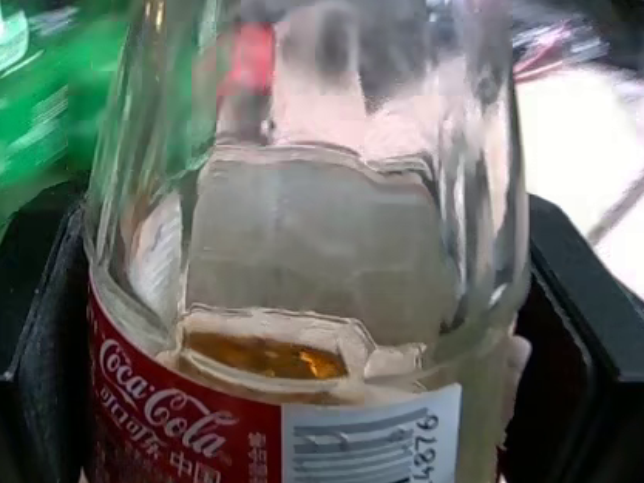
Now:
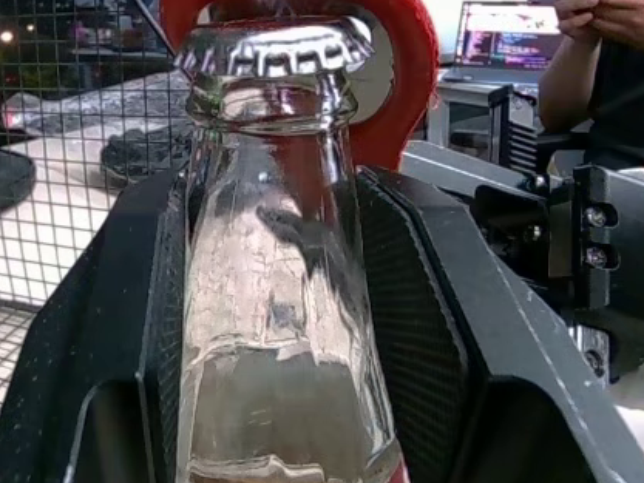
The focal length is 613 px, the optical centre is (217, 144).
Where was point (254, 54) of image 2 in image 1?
out of view
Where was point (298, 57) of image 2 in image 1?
out of view
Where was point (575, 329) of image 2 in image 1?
out of view
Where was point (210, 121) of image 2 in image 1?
moved
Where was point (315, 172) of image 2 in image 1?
moved
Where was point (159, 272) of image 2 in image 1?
on the gripper
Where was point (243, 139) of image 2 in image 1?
moved
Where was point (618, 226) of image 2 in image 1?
out of view
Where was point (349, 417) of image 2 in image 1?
moved
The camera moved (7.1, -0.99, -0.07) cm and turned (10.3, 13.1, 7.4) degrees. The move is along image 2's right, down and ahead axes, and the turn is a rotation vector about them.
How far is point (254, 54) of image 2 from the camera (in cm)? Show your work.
Match in image 1: out of view, so can't triangulate
Depth ≈ 8.4 cm
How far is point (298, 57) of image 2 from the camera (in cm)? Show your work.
Match in image 1: out of view, so can't triangulate
Depth ≈ 8.3 cm
